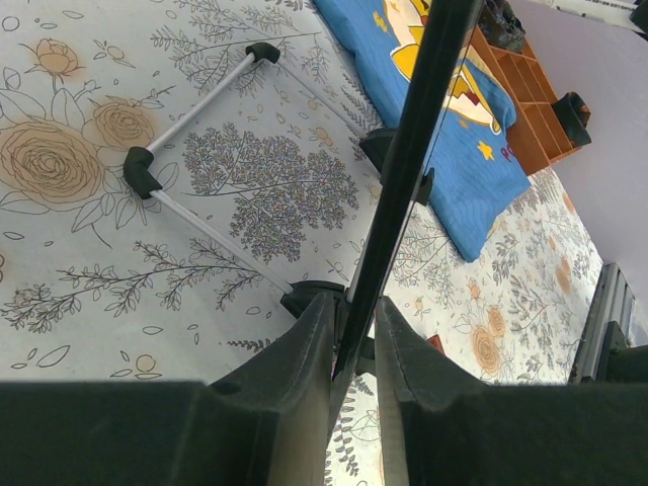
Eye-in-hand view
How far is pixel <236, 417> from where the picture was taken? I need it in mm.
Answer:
41 mm
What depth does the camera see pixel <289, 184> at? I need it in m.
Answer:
0.279 m
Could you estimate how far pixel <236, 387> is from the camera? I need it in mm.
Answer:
73 mm
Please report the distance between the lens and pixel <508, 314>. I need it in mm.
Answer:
407 mm
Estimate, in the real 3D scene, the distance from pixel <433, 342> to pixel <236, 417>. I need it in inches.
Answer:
11.4 in
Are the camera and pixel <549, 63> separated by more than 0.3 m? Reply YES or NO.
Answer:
YES
